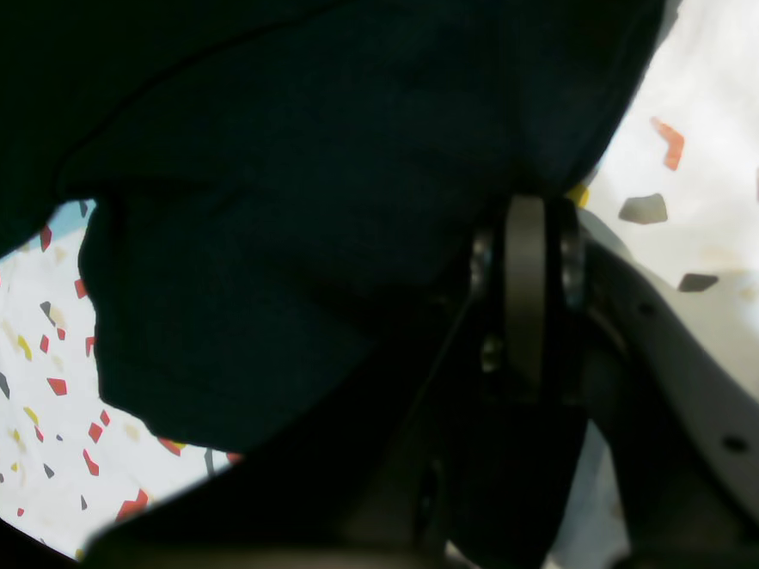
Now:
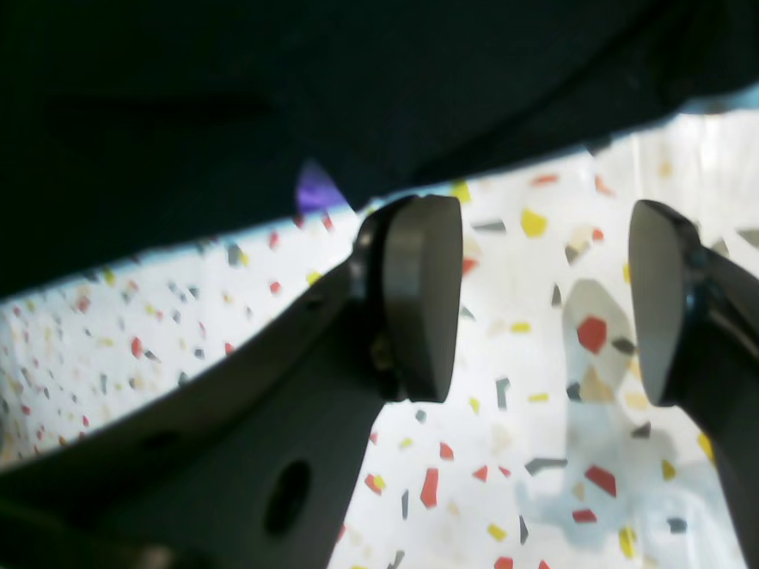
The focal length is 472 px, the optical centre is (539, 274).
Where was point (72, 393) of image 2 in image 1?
out of view
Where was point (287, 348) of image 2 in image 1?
on the gripper
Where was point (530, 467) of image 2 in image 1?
hidden
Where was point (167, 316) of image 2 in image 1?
out of view
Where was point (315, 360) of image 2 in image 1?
on the gripper
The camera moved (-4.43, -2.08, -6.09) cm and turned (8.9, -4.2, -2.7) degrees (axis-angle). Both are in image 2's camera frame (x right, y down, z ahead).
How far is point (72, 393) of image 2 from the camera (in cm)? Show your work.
Same point in image 1: out of view, so can't triangulate
Depth by eye ≈ 33.9 cm
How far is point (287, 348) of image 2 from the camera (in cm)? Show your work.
Same point in image 1: it moves with the camera, so can't triangulate
Depth by eye ≈ 7.1 cm
